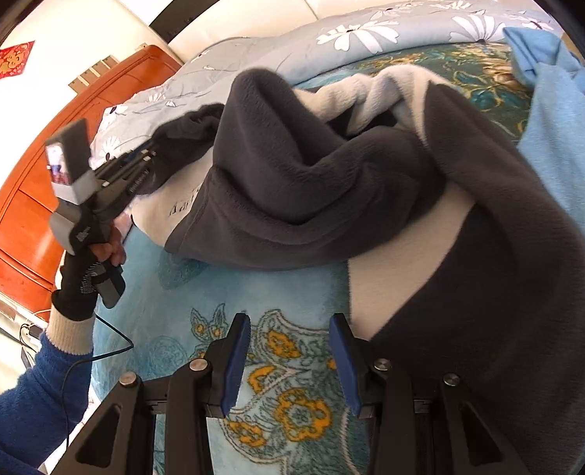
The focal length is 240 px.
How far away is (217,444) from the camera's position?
12.6 cm

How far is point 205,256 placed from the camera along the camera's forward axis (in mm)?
189

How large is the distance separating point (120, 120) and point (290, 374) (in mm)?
1058

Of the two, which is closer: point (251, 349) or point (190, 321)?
point (251, 349)

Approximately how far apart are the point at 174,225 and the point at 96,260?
9.8cm

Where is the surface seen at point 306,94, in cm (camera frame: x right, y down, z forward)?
(1.0, -10.2, 14.9)

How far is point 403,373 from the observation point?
6.7 cm

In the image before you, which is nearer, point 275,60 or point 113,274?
point 113,274

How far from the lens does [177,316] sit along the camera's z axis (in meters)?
0.231

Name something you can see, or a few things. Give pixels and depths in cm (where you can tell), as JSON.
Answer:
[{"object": "teal floral blanket", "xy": [288, 400], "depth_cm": 12.7}, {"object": "wooden headboard", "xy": [27, 208]}, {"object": "light-blue garment", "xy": [558, 139]}]

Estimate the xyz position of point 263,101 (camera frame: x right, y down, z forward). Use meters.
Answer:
(-0.011, -0.053, 0.083)

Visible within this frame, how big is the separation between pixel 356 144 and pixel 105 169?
0.867ft

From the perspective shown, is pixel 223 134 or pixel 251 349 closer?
pixel 223 134

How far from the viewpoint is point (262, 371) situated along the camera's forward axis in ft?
0.484

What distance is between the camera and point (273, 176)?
89 mm

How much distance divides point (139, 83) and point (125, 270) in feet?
4.111

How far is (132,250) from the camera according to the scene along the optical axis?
1.402 feet

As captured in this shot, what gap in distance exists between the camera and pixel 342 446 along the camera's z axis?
95 mm
